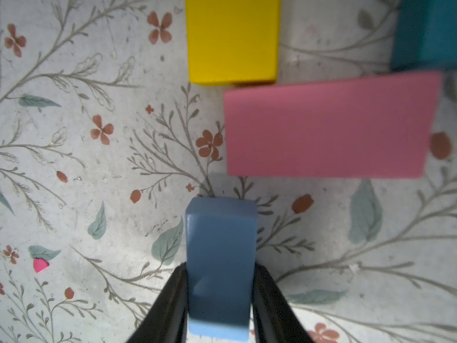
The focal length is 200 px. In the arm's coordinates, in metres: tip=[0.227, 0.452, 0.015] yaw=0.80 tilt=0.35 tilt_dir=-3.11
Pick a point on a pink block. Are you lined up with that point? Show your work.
Pink block: pixel (352, 127)
Spot straight below the gripper: (224, 276)
Gap right in the picture ≈ 0.042 m
Gap up in the picture ≈ 0.067 m
Picture right, in the arm's axes = (cos(yaw), sin(yaw)) = (cos(0.80), sin(0.80)) = (0.697, 0.717)
Picture up, in the arm's axes = (-sin(yaw), cos(yaw)) = (-0.717, 0.697)
Move = gap right × picture right + gap up × picture up = 0.042 × (0.697, 0.717) + 0.067 × (-0.717, 0.697) = (-0.019, 0.077) m
Goal = tip + move = (0.227, 0.452) + (-0.019, 0.077) = (0.208, 0.529) m
Distance to move = √((-0.019)² + 0.077²) = 0.079 m
Lined up (within 0.02 m)? 0.079 ≥ 0.02, so no
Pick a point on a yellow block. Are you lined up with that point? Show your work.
Yellow block: pixel (232, 22)
Spot straight below the gripper: (224, 276)
Gap right in the picture ≈ 0.005 m
Gap up in the picture ≈ 0.097 m
Picture right, in the arm's axes = (cos(yaw), sin(yaw)) = (cos(0.80), sin(0.80)) = (0.697, 0.717)
Picture up, in the arm's axes = (-sin(yaw), cos(yaw)) = (-0.717, 0.697)
Move = gap right × picture right + gap up × picture up = 0.005 × (0.697, 0.717) + 0.097 × (-0.717, 0.697) = (-0.066, 0.071) m
Goal = tip + move = (0.227, 0.452) + (-0.066, 0.071) = (0.161, 0.523) m
Distance to move = √((-0.066)² + 0.071²) = 0.097 m
Lined up (within 0.02 m)? 0.097 ≥ 0.02, so no
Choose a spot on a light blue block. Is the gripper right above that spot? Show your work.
Light blue block: pixel (220, 221)
Spot straight below the gripper: (224, 276)
Gap right in the picture ≈ 0.000 m
Gap up in the picture ≈ 0.032 m
Picture right, in the arm's axes = (cos(yaw), sin(yaw)) = (cos(0.80), sin(0.80)) = (0.697, 0.717)
Picture up, in the arm's axes = (-sin(yaw), cos(yaw)) = (-0.717, 0.697)
Move = gap right × picture right + gap up × picture up = 0.000 × (0.697, 0.717) + 0.032 × (-0.717, 0.697) = (-0.023, 0.022) m
Goal = tip + move = (0.227, 0.452) + (-0.023, 0.022) = (0.204, 0.474) m
Distance to move = √((-0.023)² + 0.022²) = 0.032 m
Lined up (within 0.02 m)? 0.032 ≥ 0.02, so no
